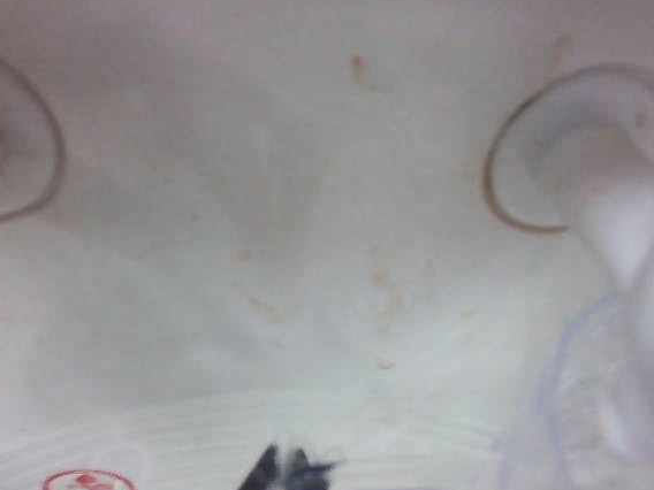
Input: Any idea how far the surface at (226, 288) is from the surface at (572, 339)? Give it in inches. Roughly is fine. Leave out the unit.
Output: 4
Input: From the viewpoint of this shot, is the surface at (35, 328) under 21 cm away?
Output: Yes.
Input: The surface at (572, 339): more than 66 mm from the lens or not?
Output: Yes.
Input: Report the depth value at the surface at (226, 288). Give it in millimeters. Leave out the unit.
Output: 109
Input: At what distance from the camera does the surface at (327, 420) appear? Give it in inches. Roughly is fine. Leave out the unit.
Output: 6
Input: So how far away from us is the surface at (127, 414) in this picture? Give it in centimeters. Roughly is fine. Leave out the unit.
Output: 13
